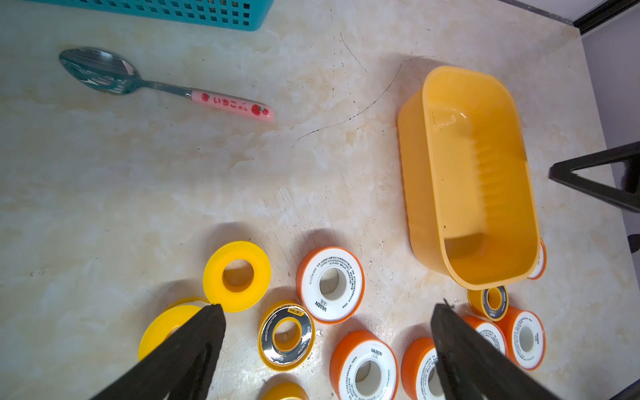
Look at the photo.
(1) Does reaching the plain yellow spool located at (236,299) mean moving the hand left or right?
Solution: left
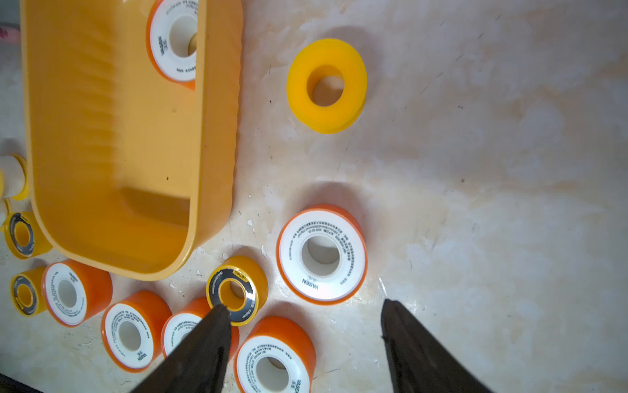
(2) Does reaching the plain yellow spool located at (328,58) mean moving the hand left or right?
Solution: right
